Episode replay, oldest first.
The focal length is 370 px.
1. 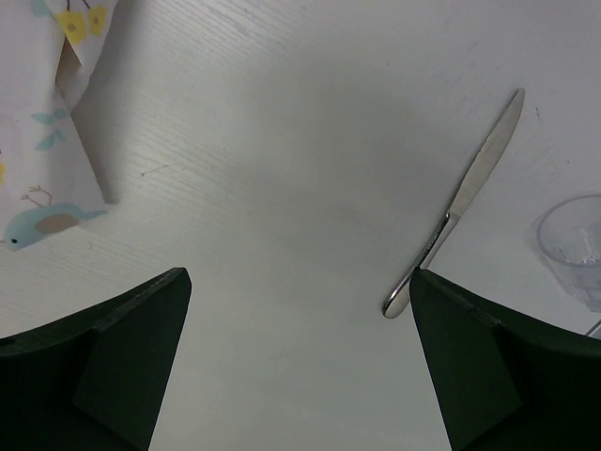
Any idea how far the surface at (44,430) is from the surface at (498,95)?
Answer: Around 28 cm.
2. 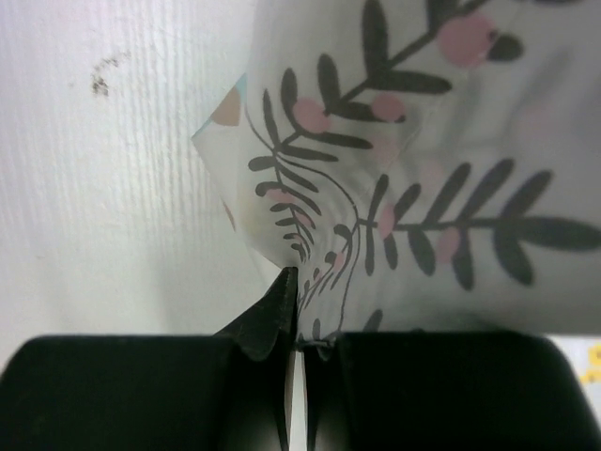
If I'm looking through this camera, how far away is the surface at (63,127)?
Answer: Around 16 cm.
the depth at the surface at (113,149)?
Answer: Around 16 cm.
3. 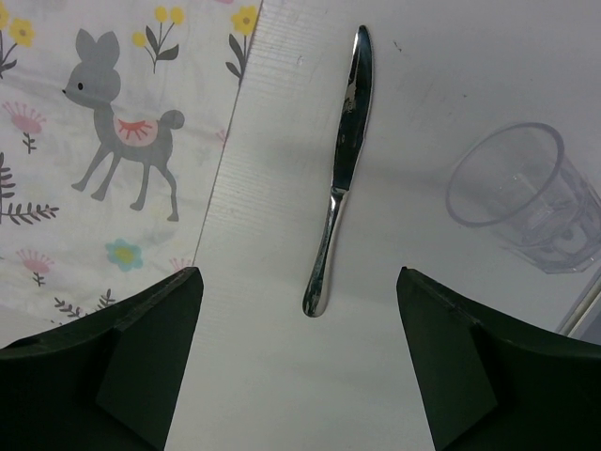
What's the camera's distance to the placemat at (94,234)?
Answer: Around 26 cm.
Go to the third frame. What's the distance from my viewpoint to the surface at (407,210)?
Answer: Around 24 cm.
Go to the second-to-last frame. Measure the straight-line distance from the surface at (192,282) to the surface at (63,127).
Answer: Around 9 cm.
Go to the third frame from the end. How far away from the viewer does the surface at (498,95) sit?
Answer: Around 24 cm.
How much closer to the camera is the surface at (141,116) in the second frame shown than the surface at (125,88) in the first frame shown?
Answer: 6 cm.
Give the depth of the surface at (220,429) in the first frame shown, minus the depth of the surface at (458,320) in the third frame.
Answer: 25 cm.
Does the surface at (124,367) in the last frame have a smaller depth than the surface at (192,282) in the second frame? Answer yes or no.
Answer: Yes.
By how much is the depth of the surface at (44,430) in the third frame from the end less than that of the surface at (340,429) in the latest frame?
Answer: 25 cm.
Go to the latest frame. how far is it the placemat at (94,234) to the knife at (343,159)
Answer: Around 18 cm.
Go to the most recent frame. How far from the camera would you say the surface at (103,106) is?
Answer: Around 22 cm.
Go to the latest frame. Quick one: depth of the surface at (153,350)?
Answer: Around 10 cm.
